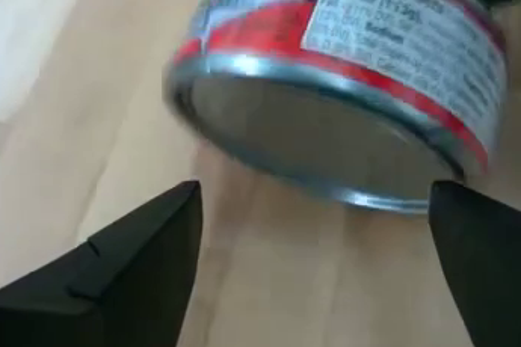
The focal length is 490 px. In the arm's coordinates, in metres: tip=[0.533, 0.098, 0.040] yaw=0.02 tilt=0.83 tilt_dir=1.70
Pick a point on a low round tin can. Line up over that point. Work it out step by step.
Low round tin can: at (336, 76)
Spot straight below the gripper: (327, 247)
Gap right in the picture: about 0.005 m
Gap up in the picture: about 0.017 m
Picture right, in the arm's axes = (cos(yaw), sin(yaw)) = (cos(0.02), sin(0.02)) = (1.000, 0.020)
Picture up, in the arm's axes = (-sin(yaw), cos(yaw)) = (-0.020, 1.000)
Move = gap right * picture right + gap up * picture up = 0.005 * (1.000, 0.020) + 0.017 * (-0.020, 1.000) = (0.005, 0.017) m
New position = tip + move = (0.533, 0.098) + (0.005, 0.017) = (0.538, 0.115) m
Length of the move = sqrt(0.005^2 + 0.017^2) = 0.018 m
Lined up to begin with (within 0.02 m)? 0.018 < 0.02, so yes
